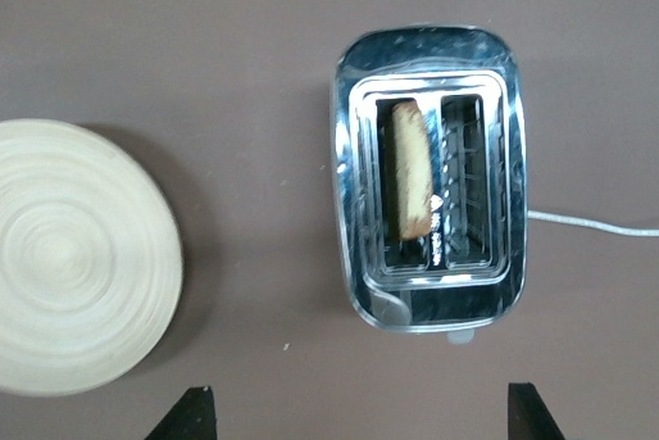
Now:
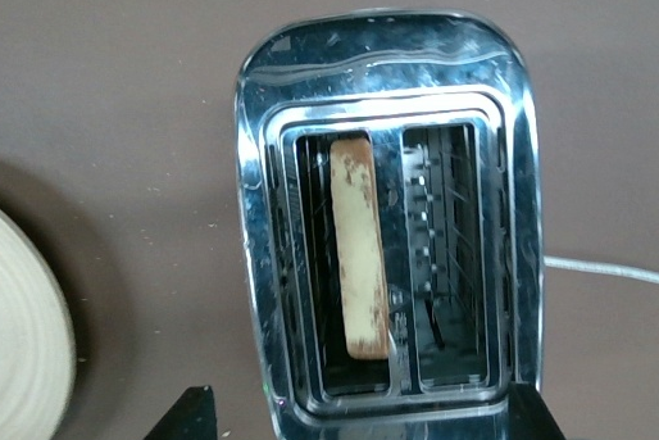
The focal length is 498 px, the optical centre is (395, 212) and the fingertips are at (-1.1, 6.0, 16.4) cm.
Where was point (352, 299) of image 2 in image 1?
[412, 189]
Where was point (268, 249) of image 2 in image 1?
[353, 171]
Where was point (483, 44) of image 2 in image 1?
[490, 45]
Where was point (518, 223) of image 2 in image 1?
[511, 159]
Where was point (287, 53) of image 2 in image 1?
[371, 47]
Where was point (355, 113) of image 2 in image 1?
[411, 86]
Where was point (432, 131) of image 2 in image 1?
[452, 108]
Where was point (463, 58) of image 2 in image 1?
[477, 54]
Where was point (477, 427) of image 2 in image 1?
[484, 293]
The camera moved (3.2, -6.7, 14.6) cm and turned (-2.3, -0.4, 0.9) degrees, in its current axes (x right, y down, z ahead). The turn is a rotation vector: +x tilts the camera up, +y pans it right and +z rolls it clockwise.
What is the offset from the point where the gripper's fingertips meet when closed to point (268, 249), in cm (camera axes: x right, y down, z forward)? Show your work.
Same point in image 1: (353, 171)
Lens distortion: small
With the camera's turn undone = (353, 171) rotated by (2.3, 0.4, -0.9) degrees = (356, 151)
Shift in y = 151 - 249 = -98 px
Pixels from centre = 151 - 212 = -61 px
Depth = (focal length · move down - pixels from centre · move ahead) / shift = (498 · (-6.7) - (-61) · 14.6) / (-98) = (-3336.6 - (-890.6)) / (-98) = -2446 / (-98) = 25.0 cm
Right of the camera = (x - centre x) · depth / focal length = (268 - 395) · 25.0 / 498 = -6.4 cm
Down from the camera = (y - centre y) · depth / focal length = (249 - 212) · 25.0 / 498 = 1.9 cm
Offset = (right, down, depth) - fingertips = (-6.4, 1.9, 25.0) - (-1.1, 6.0, 16.4) = (-5.3, -4.1, 8.6) cm
Is that point where the fingertips would close? no
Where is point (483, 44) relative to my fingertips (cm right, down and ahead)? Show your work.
Same point in image 1: (490, 45)
Lens distortion: small
With the camera's turn undone = (490, 45) rotated by (2.3, 0.4, -0.9) degrees = (492, 21)
Shift in y = 21 - 44 = -23 px
Pixels from centre = 21 - 212 = -191 px
Depth = (focal length · move down - pixels from centre · move ahead) / shift = (498 · (-6.7) - (-191) · 14.6) / (-23) = (-3336.6 - (-2788.6)) / (-23) = -548 / (-23) = 23.8 cm
Right of the camera = (x - centre x) · depth / focal length = (483 - 395) · 23.8 / 498 = 4.2 cm
Down from the camera = (y - centre y) · depth / focal length = (44 - 212) · 23.8 / 498 = -8.0 cm
Offset = (right, down, depth) - fingertips = (4.2, -8.0, 23.8) - (-1.1, 6.0, 16.4) = (5.3, -14.0, 7.4) cm
Is that point where the fingertips would close? no
